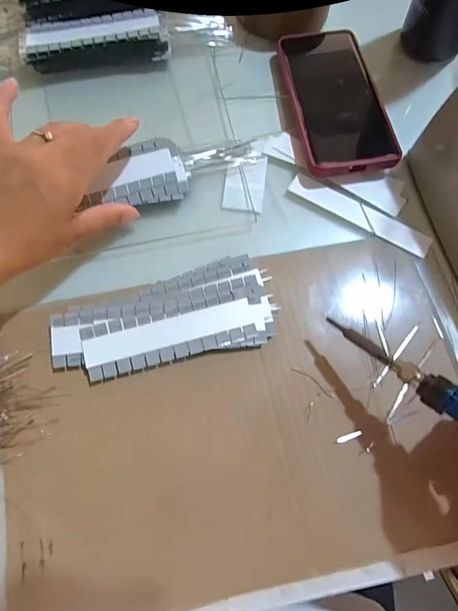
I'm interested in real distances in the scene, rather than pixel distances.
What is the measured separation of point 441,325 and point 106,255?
0.901ft

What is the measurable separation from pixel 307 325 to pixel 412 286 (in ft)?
0.301

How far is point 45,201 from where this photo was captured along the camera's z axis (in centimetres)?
24.4

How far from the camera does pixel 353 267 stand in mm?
300

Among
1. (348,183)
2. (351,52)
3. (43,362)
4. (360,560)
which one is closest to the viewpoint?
(360,560)

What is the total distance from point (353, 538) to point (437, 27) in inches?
17.87

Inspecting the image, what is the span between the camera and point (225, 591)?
23.4 cm

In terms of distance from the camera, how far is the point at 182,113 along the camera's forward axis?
0.362 meters

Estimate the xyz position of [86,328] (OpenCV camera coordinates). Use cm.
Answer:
(-10.6, 1.7, 27.4)

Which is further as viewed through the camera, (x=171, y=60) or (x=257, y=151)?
(x=171, y=60)

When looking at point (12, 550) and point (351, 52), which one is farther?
point (351, 52)

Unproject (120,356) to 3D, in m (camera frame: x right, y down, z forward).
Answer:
(-0.079, 0.037, 0.271)

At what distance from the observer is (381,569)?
23.3 centimetres

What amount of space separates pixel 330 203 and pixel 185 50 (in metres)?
0.227

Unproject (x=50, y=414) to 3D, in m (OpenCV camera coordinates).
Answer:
(-0.129, 0.079, 0.266)

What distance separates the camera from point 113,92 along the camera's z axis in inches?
14.68

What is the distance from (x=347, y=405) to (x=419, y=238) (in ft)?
0.498

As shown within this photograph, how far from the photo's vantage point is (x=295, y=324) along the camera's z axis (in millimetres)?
286

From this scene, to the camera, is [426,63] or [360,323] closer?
[360,323]

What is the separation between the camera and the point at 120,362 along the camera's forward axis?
270 millimetres

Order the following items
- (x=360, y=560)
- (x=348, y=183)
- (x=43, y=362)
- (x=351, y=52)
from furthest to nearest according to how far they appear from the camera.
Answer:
1. (x=351, y=52)
2. (x=348, y=183)
3. (x=43, y=362)
4. (x=360, y=560)

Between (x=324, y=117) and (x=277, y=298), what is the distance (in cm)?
18.1

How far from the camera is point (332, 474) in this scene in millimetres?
254
